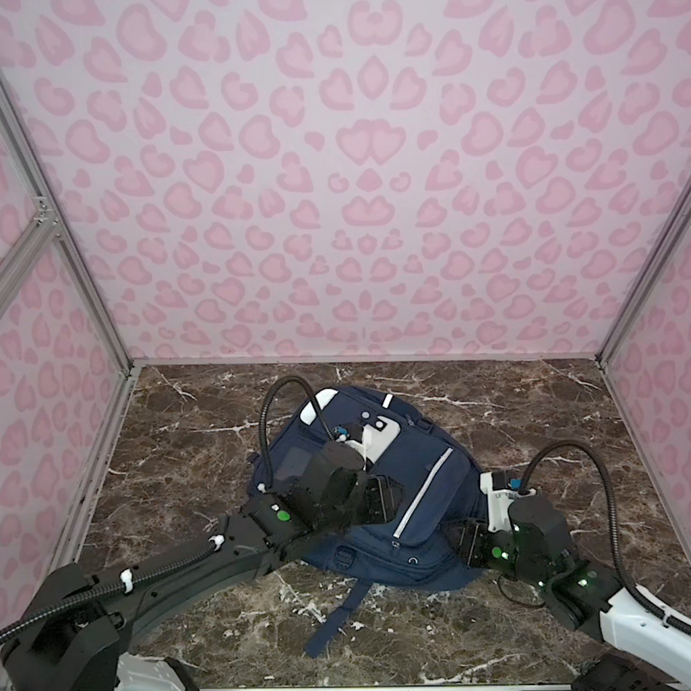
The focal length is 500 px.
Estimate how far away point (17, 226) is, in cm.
88.5
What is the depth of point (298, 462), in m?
0.95
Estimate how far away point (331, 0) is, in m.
0.74
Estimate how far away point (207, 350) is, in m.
1.25
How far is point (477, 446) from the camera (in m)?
1.07
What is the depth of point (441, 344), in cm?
125.1
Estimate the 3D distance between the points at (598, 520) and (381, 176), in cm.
76.7
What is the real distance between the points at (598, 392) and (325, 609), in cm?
78.9
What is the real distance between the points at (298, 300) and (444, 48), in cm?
54.3
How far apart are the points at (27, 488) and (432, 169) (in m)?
0.94
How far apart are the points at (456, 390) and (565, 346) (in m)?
0.32
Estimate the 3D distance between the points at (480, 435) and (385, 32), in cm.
75.0
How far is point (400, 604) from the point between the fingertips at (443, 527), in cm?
15.8
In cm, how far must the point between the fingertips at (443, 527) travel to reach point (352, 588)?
19.5
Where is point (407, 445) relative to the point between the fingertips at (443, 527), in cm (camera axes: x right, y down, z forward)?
-4.0, -12.2, 15.0
